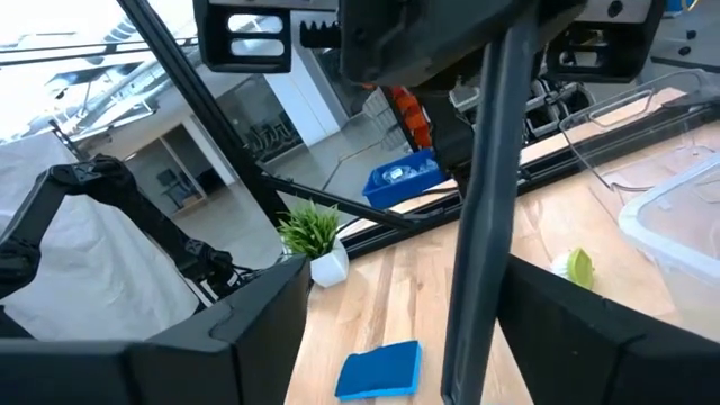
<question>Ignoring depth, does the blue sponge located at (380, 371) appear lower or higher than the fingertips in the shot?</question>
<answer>lower</answer>
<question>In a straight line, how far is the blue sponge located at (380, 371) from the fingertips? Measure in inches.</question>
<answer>14.5</answer>
